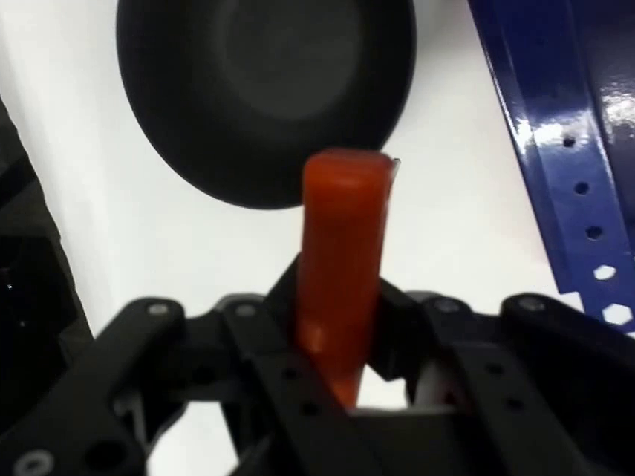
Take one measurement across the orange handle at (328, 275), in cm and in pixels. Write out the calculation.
Actual span: about 2.1 cm
Opposite edges: (296, 272), (379, 282)
Span in the image = sqrt((379 - 296)^2 + (282 - 272)^2) = 84 px
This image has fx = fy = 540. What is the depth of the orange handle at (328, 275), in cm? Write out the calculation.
Distance = focal length * actual span / span in the image = 540 * 2.1 / 84 = 13.5 cm
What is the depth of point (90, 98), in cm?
45.2
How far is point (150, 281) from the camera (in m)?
0.51
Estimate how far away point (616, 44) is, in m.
0.27
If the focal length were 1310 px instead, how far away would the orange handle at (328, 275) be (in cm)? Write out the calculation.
Distance = focal length * actual span / span in the image = 1310 * 2.1 / 84 = 32.8 cm
